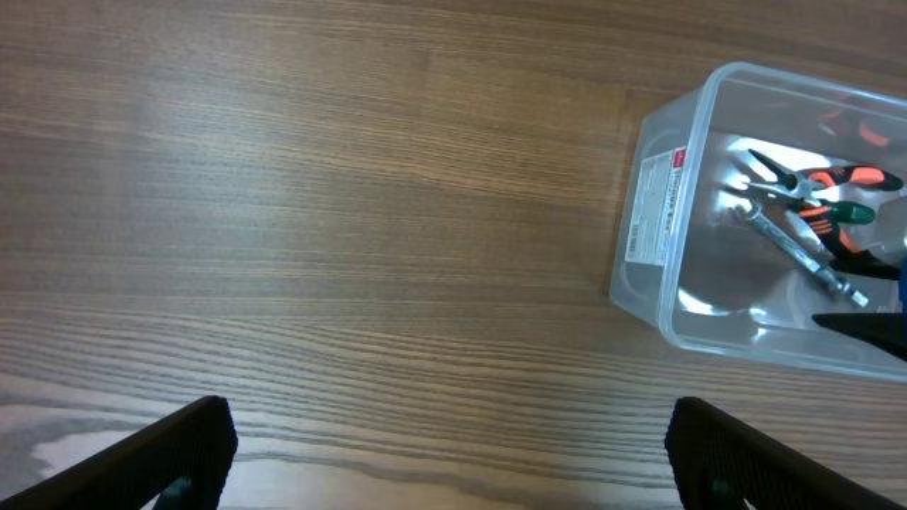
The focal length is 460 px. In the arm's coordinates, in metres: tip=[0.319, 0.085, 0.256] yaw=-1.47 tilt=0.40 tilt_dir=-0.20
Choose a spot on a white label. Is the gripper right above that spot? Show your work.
White label: at (662, 167)
Where the gripper would land: (410, 273)
Gap right in the image ≈ 0.179 m
Gap up in the image ≈ 0.081 m
Image right, in the arm's axes = (cos(yaw), sin(yaw)) = (cos(-1.47), sin(-1.47)) = (0.101, -0.995)
Image up, in the arm's axes = (-sin(yaw), cos(yaw)) = (0.995, 0.101)
Move = gap right × image right + gap up × image up = 0.179 × (0.101, -0.995) + 0.081 × (0.995, 0.101) = (0.099, -0.170) m
Goal = tip + move = (0.319, 0.085) + (0.099, -0.170) = (0.418, -0.085) m
Distance to move = √(0.099² + (-0.170)²) = 0.197 m
Lined up (within 0.02 m)? 0.197 ≥ 0.02, so no
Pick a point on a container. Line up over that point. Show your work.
Container: at (706, 281)
Where the gripper would land: (410, 273)
Gap right in the image ≈ 0.257 m
Gap up in the image ≈ -0.009 m
Image right, in the arm's axes = (cos(yaw), sin(yaw)) = (cos(-1.47), sin(-1.47)) = (0.101, -0.995)
Image up, in the arm's axes = (-sin(yaw), cos(yaw)) = (0.995, 0.101)
Move = gap right × image right + gap up × image up = 0.257 × (0.101, -0.995) + (-0.009) × (0.995, 0.101) = (0.017, -0.257) m
Goal = tip + move = (0.319, 0.085) + (0.017, -0.257) = (0.336, -0.172) m
Distance to move = √(0.017² + (-0.257)²) = 0.258 m
Lined up to begin with (within 0.02 m)? 0.258 ≥ 0.02, so no
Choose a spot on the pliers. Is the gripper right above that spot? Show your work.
Pliers: at (824, 213)
Where the gripper would land: (410, 273)
Gap right in the image ≈ 0.355 m
Gap up in the image ≈ 0.052 m
Image right, in the arm's axes = (cos(yaw), sin(yaw)) = (cos(-1.47), sin(-1.47)) = (0.101, -0.995)
Image up, in the arm's axes = (-sin(yaw), cos(yaw)) = (0.995, 0.101)
Move = gap right × image right + gap up × image up = 0.355 × (0.101, -0.995) + 0.052 × (0.995, 0.101) = (0.088, -0.348) m
Goal = tip + move = (0.319, 0.085) + (0.088, -0.348) = (0.407, -0.263) m
Distance to move = √(0.088² + (-0.348)²) = 0.359 m
Lined up (within 0.02 m)? 0.359 ≥ 0.02, so no
